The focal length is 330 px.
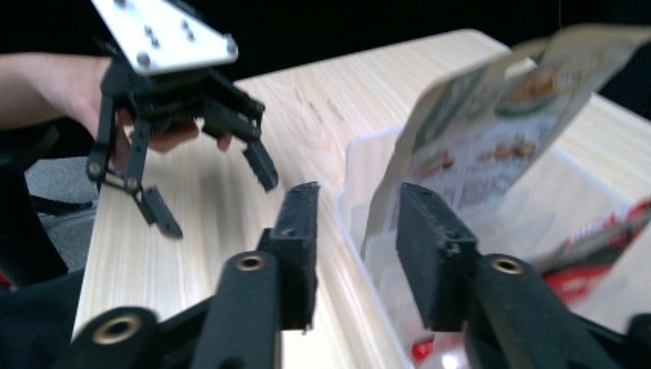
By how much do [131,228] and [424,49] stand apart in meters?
0.493

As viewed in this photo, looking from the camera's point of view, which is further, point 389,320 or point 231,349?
point 389,320

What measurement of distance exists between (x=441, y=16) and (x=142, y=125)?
1.114m

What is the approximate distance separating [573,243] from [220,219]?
0.275 m

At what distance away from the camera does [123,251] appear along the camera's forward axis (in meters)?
0.303

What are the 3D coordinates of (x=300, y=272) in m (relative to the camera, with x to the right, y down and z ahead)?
(-0.005, 0.019, 0.072)

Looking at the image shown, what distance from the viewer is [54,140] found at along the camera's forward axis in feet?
1.161

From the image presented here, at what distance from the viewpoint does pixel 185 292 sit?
27.0cm

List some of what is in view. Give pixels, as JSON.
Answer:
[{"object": "green packet", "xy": [492, 145]}]

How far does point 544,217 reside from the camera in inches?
9.29

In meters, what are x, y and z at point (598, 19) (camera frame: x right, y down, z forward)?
(0.889, -0.538, 1.081)

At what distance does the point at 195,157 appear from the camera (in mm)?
390

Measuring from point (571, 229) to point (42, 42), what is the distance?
1129mm

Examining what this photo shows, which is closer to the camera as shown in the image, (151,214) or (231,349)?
(231,349)

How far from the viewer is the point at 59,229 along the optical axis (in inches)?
44.46

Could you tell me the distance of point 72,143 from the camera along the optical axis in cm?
114.5

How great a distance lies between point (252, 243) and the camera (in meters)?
0.300

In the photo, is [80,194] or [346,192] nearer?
[346,192]
